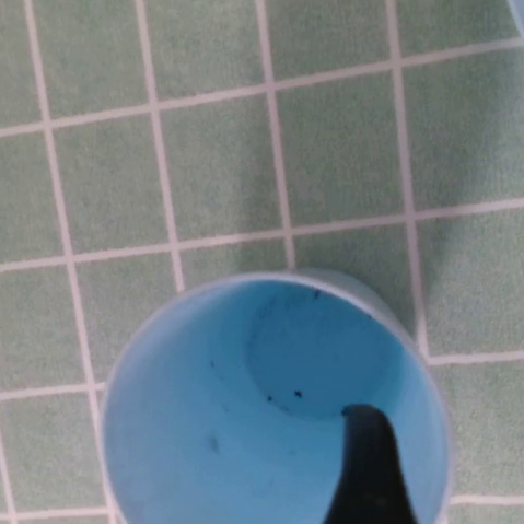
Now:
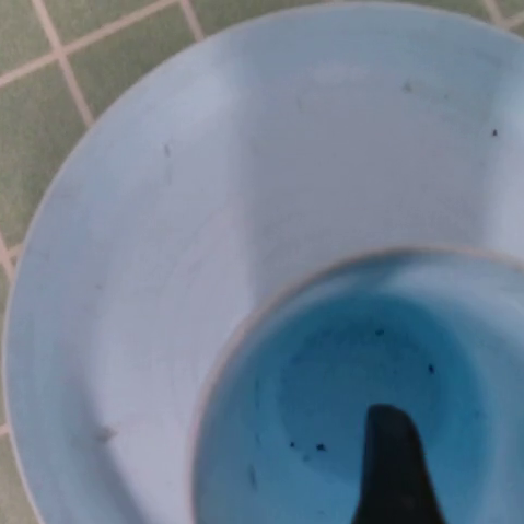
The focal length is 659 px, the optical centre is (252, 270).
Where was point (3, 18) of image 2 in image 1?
out of view
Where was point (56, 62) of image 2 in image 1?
out of view
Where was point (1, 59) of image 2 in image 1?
out of view
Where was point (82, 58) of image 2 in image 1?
out of view
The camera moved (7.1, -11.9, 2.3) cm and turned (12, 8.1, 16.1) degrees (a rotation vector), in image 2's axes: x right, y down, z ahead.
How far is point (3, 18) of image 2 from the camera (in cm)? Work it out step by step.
Same point in image 1: out of view, so can't triangulate
Depth by eye ≈ 19.6 cm
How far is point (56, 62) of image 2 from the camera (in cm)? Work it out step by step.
Same point in image 1: out of view, so can't triangulate
Depth by eye ≈ 19.4 cm
